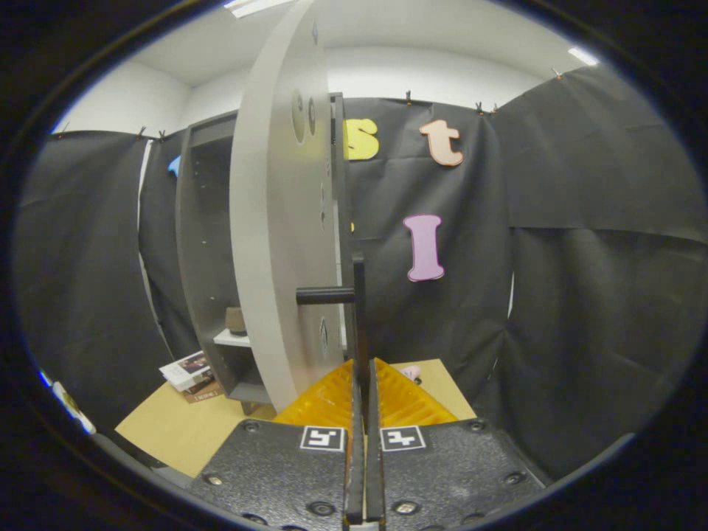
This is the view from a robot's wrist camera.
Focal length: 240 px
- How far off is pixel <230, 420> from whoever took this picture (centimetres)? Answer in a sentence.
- Its depth is about 18.6 cm.
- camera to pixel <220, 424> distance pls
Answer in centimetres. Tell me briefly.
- Roughly 17.6 cm.
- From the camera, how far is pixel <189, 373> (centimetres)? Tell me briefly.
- Maybe 21.3 cm.
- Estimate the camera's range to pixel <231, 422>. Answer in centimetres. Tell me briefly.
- Estimated at 18.4 cm.
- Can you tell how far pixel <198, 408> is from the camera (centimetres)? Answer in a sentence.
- It's 19.7 cm away.
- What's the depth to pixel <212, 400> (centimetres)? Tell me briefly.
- 21.8 cm.
